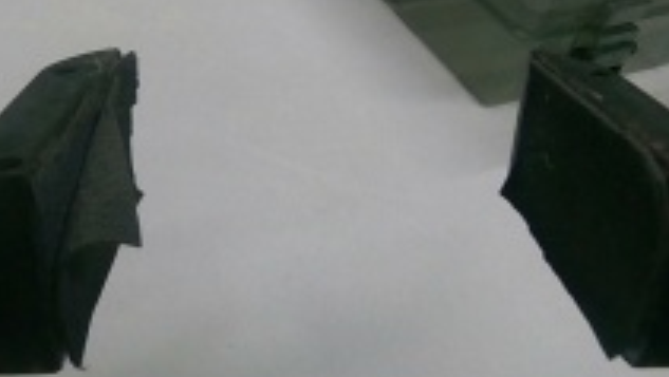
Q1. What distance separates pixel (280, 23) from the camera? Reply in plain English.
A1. Looking through the camera, pixel (280, 23) is about 25 centimetres away.

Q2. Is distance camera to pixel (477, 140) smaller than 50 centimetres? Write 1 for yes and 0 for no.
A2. 1

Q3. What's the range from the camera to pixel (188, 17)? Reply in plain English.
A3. The photo places pixel (188, 17) at a depth of 24 centimetres.

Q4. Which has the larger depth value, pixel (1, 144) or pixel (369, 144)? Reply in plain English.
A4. Looking at pixel (1, 144) and pixel (369, 144), the one further back is pixel (369, 144).

